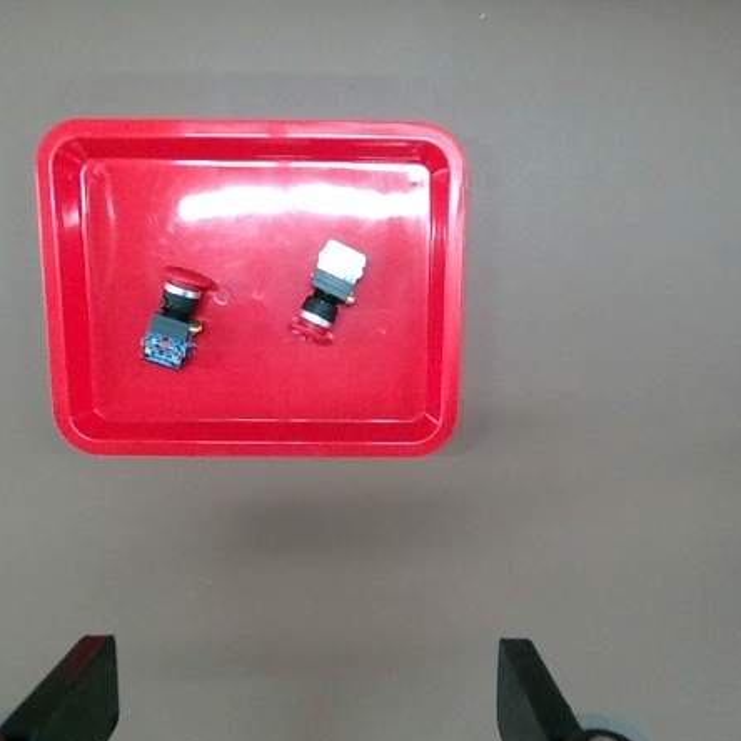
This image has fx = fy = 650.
From the gripper's perspective, how far above or below its aim is the red tray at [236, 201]? Roughly is fine. Answer: up 198mm
Forward distance along the gripper's axis, fingertips to the red tray? Roughly is fine. Answer: about 380mm
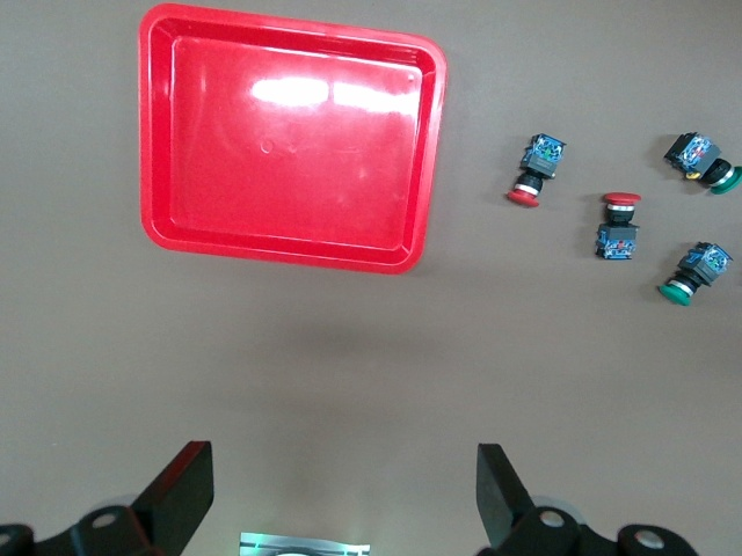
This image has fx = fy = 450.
From the gripper's perspective, how far above or below its aim is the red tray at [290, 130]? Roughly is fine. Answer: up 208mm
Forward distance along the gripper's axis, fingertips to the red tray? Roughly is fine. Answer: about 377mm
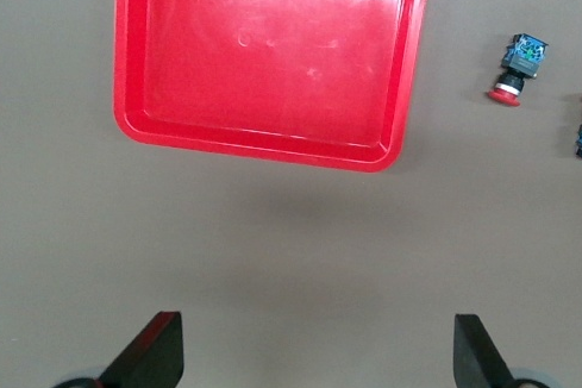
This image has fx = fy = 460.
From the gripper's perspective, how far above or below its aim is the red tray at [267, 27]? Roughly is fine. Answer: up 168mm
Forward distance along the gripper's axis, fingertips to the red tray? Roughly is fine. Answer: about 379mm
